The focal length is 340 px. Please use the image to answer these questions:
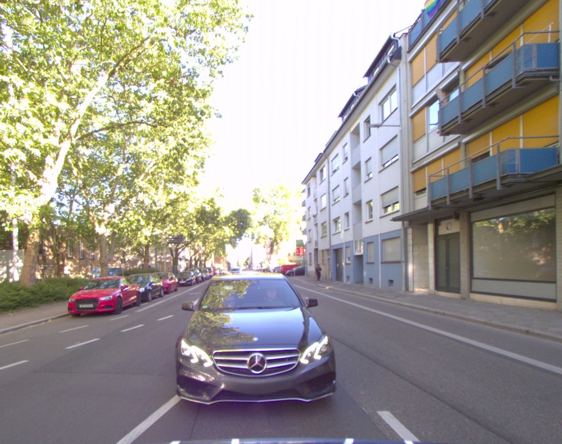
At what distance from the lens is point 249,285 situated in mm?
5331

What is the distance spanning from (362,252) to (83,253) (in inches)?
1694

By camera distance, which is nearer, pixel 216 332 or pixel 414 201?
pixel 216 332

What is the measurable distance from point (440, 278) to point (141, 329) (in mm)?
12828

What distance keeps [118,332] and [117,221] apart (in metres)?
18.4

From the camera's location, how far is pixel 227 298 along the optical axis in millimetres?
5146

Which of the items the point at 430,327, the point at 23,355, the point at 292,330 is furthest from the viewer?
the point at 430,327

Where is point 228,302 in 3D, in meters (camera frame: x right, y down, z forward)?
(-0.90, 1.35, 5.42)

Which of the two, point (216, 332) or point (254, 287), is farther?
point (254, 287)

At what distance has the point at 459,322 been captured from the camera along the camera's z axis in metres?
10.3

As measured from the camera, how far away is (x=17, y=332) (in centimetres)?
868

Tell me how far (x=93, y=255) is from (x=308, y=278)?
120 feet

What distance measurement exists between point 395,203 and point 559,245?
10245 mm

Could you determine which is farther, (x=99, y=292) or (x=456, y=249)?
(x=456, y=249)

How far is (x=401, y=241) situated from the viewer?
19130 mm

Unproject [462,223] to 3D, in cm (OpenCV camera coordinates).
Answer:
(689, 19, 1431)

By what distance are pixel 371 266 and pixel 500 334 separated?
14636mm

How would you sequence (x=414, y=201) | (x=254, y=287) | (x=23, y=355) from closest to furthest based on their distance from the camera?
(x=254, y=287)
(x=23, y=355)
(x=414, y=201)

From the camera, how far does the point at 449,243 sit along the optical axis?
15.2 m

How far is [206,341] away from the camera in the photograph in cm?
364

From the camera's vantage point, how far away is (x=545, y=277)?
14076 millimetres

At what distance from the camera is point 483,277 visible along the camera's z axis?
13796mm

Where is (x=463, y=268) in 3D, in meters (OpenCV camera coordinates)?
(6.95, 1.93, 14.10)
